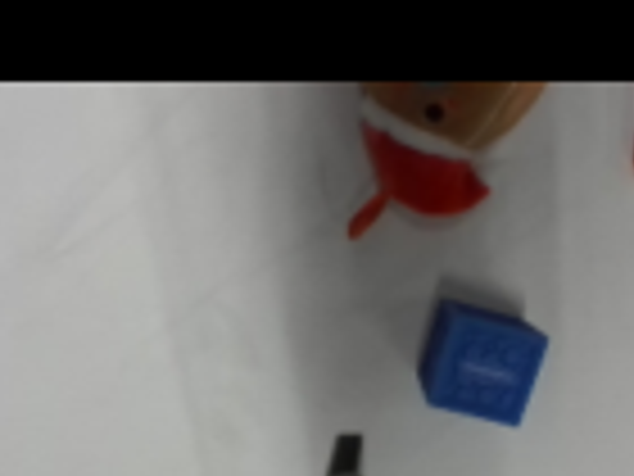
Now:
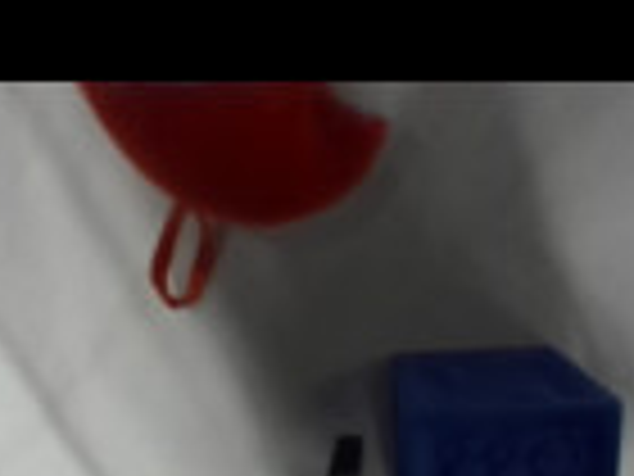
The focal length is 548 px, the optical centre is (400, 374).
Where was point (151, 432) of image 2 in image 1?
[304, 297]
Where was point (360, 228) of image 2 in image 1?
[444, 229]
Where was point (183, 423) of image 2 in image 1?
[322, 298]
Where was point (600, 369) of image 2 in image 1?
[536, 336]
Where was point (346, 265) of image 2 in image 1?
[432, 244]
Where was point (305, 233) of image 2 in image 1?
[418, 223]
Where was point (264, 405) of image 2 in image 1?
[366, 301]
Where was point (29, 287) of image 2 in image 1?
[275, 204]
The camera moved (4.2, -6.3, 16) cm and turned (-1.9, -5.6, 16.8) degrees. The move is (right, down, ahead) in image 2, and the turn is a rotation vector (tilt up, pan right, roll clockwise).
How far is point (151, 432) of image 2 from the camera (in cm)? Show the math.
Same point in image 1: (304, 297)
Lens distortion: small
Without the rotation = (304, 297) rotated by (1.9, 5.6, -16.8) degrees = (337, 303)
Shift in x = 337 − 151 = 186 px
Pixels from centre = 337 − 400 = -63 px
Depth = (focal length × move right − pixels from centre × move ahead) / shift = (548 × 4.2 − (-63) × 16) / 186 = (2301.6 − (-1008)) / 186 = 3309.6 / 186 = 17.8 cm
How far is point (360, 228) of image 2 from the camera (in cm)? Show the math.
Same point in image 1: (444, 229)
Lens distortion: small
Without the rotation = (444, 229) rotated by (1.9, 5.6, -16.8) degrees = (451, 194)
Shift in x = 451 − 360 = 91 px
Pixels from centre = 451 − 400 = 51 px
Depth = (focal length × move right − pixels from centre × move ahead) / shift = (548 × 4.2 − 51 × 16) / 91 = (2301.6 − 816) / 91 = 1485.6 / 91 = 16.3 cm
